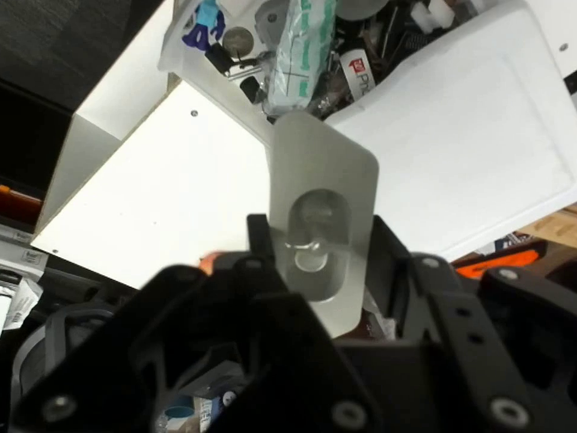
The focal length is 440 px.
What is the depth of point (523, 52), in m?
0.247
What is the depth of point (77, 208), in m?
0.557
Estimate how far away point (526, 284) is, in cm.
11.4
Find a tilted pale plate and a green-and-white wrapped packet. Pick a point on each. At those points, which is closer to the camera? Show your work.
Tilted pale plate: pixel (323, 162), depth ≈ 15.8 cm
Green-and-white wrapped packet: pixel (303, 53), depth ≈ 25.8 cm
Compare the depths: 15.8 < 25.8
Closer: tilted pale plate
